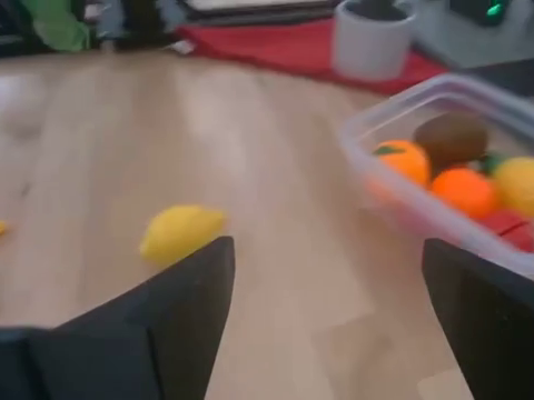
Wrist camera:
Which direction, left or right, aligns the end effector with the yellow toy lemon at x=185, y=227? Left.
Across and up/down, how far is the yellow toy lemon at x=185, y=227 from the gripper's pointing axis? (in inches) 3.5 in to the left, 1.9 in down.
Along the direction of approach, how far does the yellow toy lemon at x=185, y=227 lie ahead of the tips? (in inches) 5.0 in.
